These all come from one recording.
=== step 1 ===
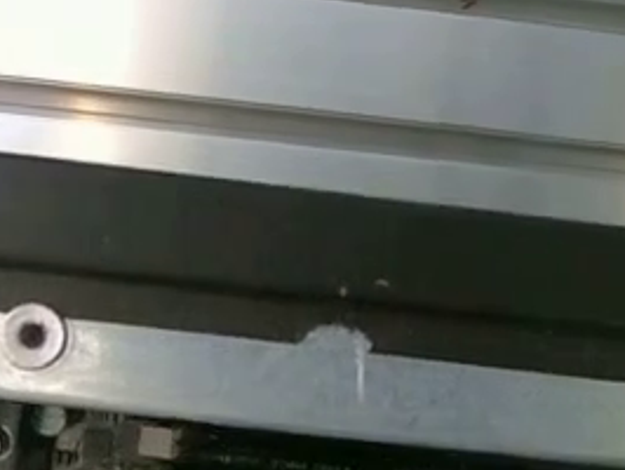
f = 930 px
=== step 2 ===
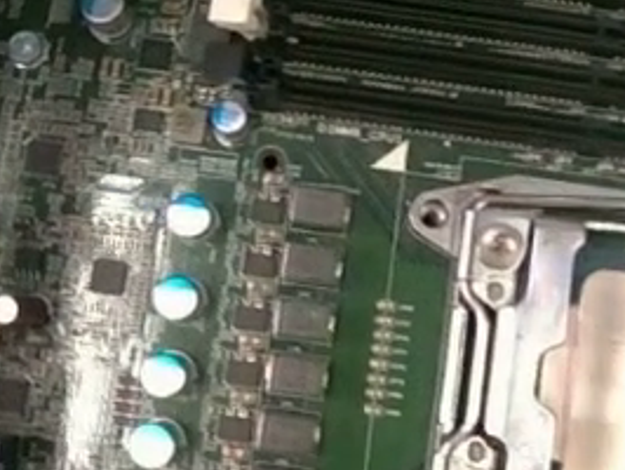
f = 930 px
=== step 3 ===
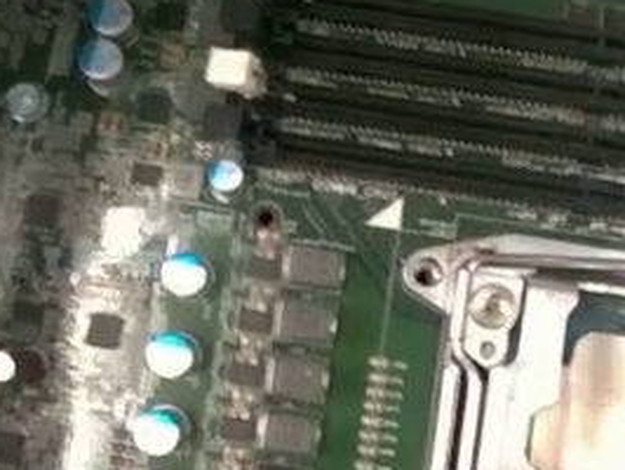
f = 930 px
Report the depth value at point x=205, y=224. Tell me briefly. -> About 18.3 centimetres.
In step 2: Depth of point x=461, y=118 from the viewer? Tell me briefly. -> Maybe 18.1 centimetres.
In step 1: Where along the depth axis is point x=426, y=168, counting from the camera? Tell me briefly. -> About 25.1 centimetres from the camera.
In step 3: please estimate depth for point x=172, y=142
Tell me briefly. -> Estimated at 18.5 centimetres.
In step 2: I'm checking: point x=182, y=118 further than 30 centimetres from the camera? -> No
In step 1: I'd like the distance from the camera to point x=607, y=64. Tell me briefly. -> Estimated at 25.3 centimetres.
